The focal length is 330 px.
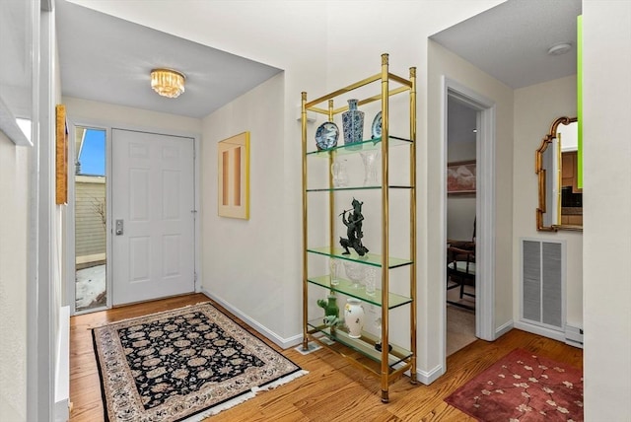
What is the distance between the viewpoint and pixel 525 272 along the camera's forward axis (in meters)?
3.18

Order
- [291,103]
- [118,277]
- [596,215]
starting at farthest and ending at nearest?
1. [118,277]
2. [291,103]
3. [596,215]

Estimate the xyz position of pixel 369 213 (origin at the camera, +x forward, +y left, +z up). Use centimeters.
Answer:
(266, -44, -2)

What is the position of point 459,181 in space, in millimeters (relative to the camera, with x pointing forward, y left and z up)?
(5383, -2388, 481)

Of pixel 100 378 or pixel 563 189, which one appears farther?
pixel 563 189

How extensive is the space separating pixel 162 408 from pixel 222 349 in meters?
0.76

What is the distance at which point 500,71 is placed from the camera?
2795mm

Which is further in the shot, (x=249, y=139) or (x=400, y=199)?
(x=249, y=139)

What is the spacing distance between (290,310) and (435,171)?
165 cm

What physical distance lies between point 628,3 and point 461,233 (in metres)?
4.48

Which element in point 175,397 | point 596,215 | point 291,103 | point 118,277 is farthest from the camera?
point 118,277

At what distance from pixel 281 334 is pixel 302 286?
0.44 meters

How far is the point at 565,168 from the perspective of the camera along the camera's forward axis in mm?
2943

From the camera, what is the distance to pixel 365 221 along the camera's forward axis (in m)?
2.70

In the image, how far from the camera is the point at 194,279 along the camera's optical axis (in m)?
4.39

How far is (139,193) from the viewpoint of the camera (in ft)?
13.0

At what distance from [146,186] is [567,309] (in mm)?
4629

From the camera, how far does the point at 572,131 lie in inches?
115

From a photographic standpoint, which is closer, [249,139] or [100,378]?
[100,378]

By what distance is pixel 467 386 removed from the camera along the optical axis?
7.23 feet

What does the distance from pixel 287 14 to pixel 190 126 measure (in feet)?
7.28

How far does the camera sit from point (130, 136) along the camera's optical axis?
388cm

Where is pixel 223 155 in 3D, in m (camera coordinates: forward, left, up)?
(3.80, 1.08, 0.65)
